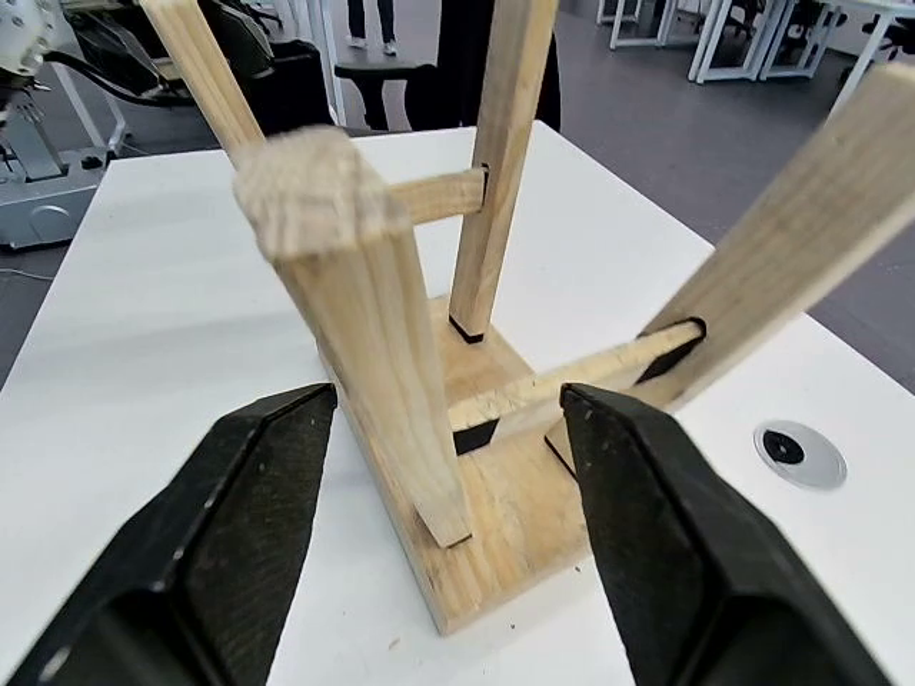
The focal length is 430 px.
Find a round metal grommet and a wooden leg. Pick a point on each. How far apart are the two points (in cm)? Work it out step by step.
Round metal grommet: at (798, 453), depth ≈ 30.7 cm
Wooden leg: at (501, 100), depth ≈ 21.4 cm
Offset in the image plane ≈ 29.2 cm
Depth offset = 30.7 - 21.4 = 9.3 cm
Total distance = sqrt(offset in the image plane^2 + depth offset^2) = sqrt(29.2^2 + 9.3^2) = 30.6 cm
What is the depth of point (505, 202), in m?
0.255
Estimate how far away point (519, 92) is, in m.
0.207
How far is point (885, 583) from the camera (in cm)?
24.7
